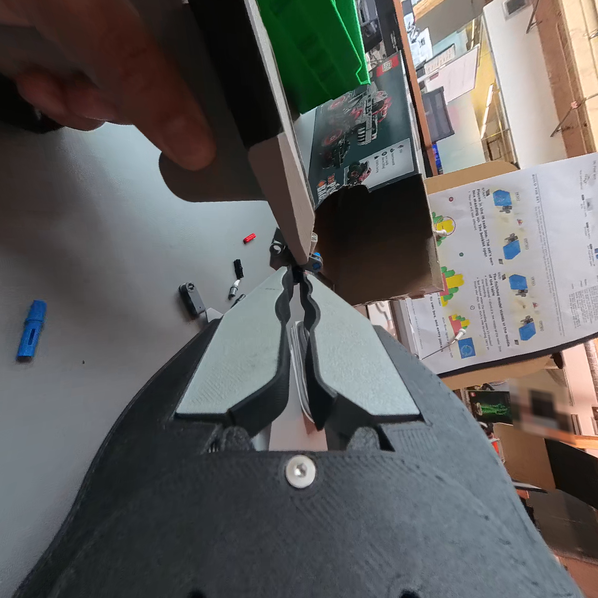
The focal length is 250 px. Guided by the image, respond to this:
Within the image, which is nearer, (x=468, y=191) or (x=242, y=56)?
(x=242, y=56)

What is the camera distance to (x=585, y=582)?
4.420 metres

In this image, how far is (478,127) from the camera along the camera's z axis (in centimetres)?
492.9

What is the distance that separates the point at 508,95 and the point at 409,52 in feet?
16.813

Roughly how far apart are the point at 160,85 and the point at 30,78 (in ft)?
0.185

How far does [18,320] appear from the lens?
0.107 metres

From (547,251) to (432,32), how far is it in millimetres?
6822

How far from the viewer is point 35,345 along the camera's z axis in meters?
0.107

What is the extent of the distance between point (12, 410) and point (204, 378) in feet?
0.310

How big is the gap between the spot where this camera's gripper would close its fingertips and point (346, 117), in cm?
33.7

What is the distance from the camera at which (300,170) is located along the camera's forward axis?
0.106 meters

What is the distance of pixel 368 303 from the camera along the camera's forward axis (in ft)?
1.046

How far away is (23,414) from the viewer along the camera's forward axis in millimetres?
103

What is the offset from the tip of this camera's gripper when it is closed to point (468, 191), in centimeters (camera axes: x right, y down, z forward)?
(25.9, -15.1, 23.0)

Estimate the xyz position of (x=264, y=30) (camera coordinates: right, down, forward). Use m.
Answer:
(-0.012, -0.094, 0.088)

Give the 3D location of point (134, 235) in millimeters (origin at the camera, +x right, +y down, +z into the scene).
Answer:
(-100, -38, 152)

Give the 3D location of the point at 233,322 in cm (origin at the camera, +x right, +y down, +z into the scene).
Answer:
(-2.5, 0.9, 9.5)

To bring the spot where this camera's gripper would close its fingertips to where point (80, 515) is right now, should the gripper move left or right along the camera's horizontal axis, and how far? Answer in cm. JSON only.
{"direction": "left", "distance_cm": 4.0}

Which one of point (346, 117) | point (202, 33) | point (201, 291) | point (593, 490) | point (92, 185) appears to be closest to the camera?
point (202, 33)

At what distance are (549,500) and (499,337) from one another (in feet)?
24.810

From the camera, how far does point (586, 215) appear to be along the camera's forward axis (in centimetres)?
40.1

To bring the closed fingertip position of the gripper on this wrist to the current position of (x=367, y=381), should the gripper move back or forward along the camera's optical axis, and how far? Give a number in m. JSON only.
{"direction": "back", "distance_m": 0.080}

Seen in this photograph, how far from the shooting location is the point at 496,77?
4.633m

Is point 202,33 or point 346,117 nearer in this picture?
point 202,33

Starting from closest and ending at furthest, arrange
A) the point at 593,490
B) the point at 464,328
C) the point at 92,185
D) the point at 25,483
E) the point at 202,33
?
the point at 202,33 < the point at 25,483 < the point at 92,185 < the point at 464,328 < the point at 593,490

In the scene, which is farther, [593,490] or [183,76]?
[593,490]

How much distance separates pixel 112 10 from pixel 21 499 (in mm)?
171
